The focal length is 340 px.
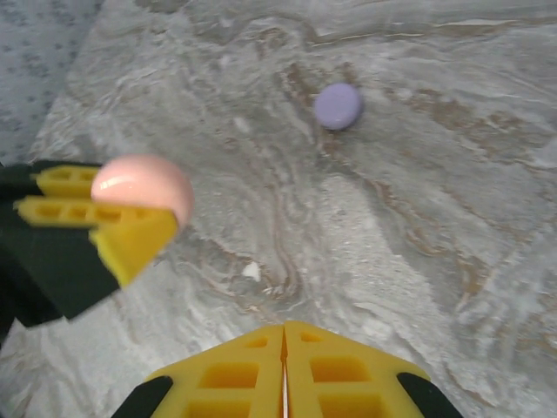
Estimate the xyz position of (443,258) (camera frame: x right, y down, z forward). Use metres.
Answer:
(0.135, 0.041, 0.281)

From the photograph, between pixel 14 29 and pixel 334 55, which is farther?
pixel 14 29

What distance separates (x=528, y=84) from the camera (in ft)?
0.955

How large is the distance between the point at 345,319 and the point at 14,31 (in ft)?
2.405

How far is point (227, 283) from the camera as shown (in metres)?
0.360

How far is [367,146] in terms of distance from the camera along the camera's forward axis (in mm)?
338

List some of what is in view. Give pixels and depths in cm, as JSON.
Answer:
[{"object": "whitish fleck", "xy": [251, 272], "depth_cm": 35.2}]

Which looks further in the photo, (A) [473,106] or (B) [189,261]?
(B) [189,261]

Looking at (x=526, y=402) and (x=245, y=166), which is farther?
(x=245, y=166)

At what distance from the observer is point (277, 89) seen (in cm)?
40.8

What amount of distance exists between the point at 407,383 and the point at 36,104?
806mm

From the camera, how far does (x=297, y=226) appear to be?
34.6 centimetres

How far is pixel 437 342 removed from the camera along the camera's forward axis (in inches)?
10.42

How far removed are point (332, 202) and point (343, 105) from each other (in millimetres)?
98

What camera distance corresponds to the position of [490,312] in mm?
256

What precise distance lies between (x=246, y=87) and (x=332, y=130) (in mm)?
140

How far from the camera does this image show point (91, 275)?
0.143 m

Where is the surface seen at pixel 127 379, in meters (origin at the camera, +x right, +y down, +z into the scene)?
(-0.172, 0.192, 0.379)
